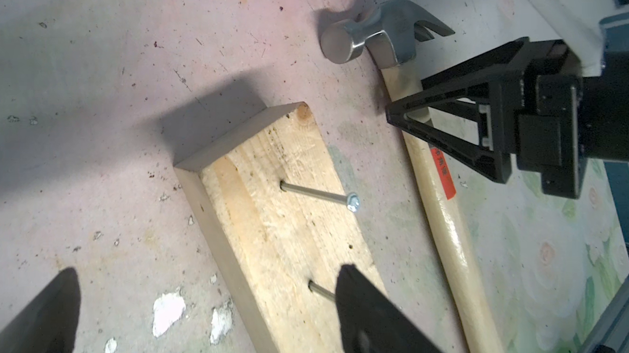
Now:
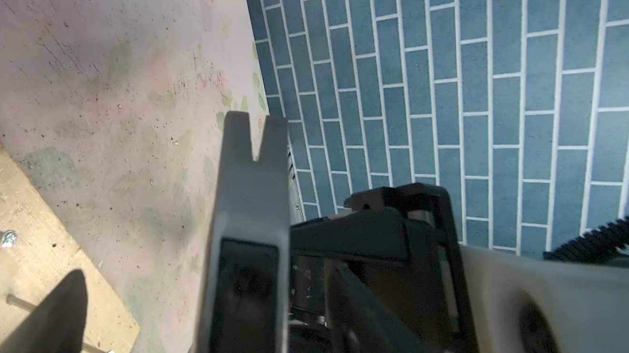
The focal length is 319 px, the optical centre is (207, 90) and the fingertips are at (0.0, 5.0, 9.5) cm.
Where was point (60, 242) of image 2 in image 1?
[356, 245]
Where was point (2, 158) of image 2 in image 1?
[314, 134]
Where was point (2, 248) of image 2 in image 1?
[308, 226]
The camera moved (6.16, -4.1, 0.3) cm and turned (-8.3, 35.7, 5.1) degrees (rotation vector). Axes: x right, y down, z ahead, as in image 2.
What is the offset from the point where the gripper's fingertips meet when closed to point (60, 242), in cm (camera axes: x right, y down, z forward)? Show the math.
In image 1: (356, 245)
Lens distortion: small
Without the rotation = (356, 245) rotated by (8.3, -35.7, -5.1) degrees = (154, 177)
Shift in x = 154 - 60 = 94 px
Pixels from centre = 154 - 207 = -53 px
Depth = (focal length * move right - pixels from centre * move ahead) / shift = (319 * 6.16 - (-53) * 0.3) / 94 = (1965.04 - (-15.9)) / 94 = 1980.94 / 94 = 21.1 cm
Right of the camera ~ -9.7 cm
Down from the camera ~ 9.4 cm
From the fingertips = (right, down, depth) - fingertips = (-9.7, 9.4, 21.1) - (0.0, 5.0, 9.5) = (-9.7, 4.4, 11.6) cm
Would the fingertips close on that exact spot? no
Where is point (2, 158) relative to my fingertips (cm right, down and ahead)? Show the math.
In image 1: (314, 134)
Lens distortion: small
Without the rotation = (314, 134) rotated by (8.3, -35.7, -5.1) degrees = (110, 85)
Shift in x = 110 - 2 = 108 px
Pixels from centre = 110 - 207 = -97 px
Depth = (focal length * move right - pixels from centre * move ahead) / shift = (319 * 6.16 - (-97) * 0.3) / 108 = (1965.04 - (-29.1)) / 108 = 1994.14 / 108 = 18.5 cm
Right of the camera ~ -11.8 cm
Down from the camera ~ 3.7 cm
From the fingertips = (right, down, depth) - fingertips = (-11.8, 3.7, 18.5) - (0.0, 5.0, 9.5) = (-11.8, -1.3, 9.0) cm
Would the fingertips close on that exact spot? no
